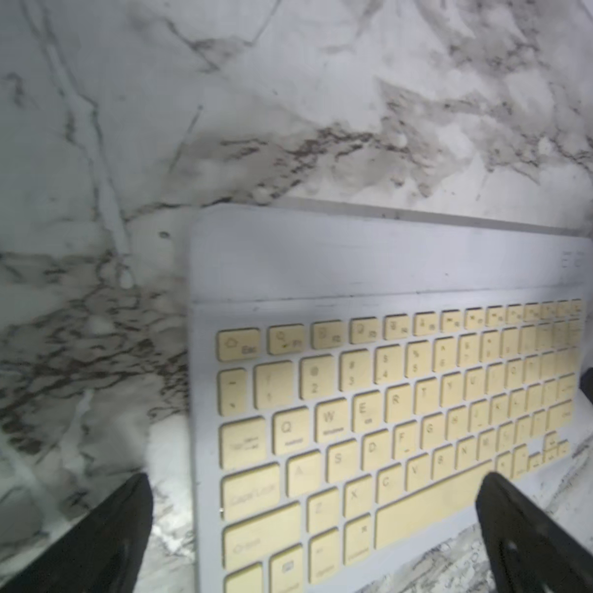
Prompt: Is the pale yellow keypad @ x=327, y=330 within 5 centimeters of the gripper's line of approach? Reply YES or NO.
Response: YES.

Prompt: How far is the pale yellow keypad @ x=327, y=330 from where the picture was taken? Measure in centimeters. Round it.
Response: 12 centimeters.

